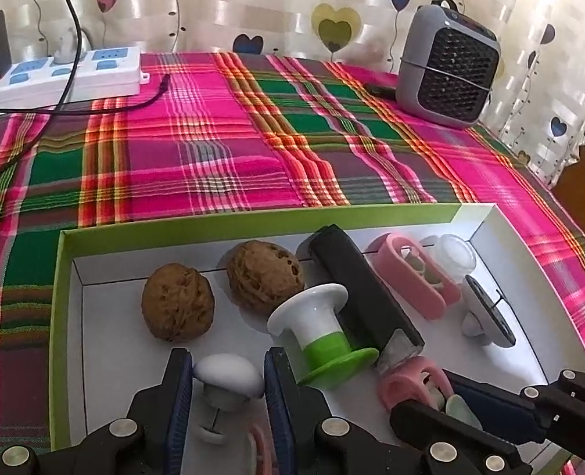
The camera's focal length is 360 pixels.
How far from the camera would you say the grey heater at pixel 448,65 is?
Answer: Looks like 0.321 m.
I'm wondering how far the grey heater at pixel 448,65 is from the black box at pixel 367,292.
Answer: ~0.303 m
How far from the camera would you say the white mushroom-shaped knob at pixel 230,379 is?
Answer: I'd estimate 0.103 m.
